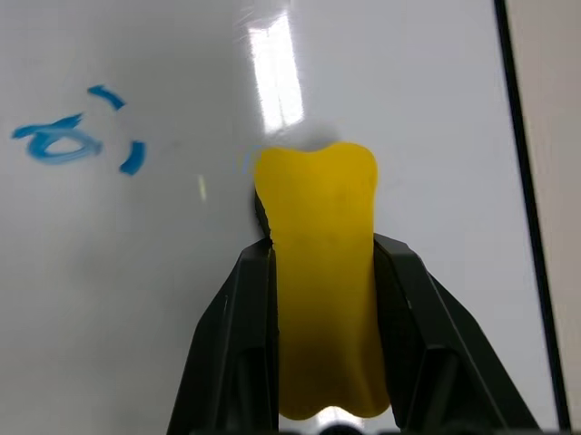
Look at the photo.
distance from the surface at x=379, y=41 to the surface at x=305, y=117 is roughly 3.1 cm
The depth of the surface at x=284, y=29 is 10.1 cm.
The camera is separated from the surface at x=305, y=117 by 10.3 cm.
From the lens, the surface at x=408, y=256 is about 8.1 cm away.
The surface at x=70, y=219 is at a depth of 9.4 cm.
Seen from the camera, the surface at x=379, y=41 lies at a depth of 10.4 cm.
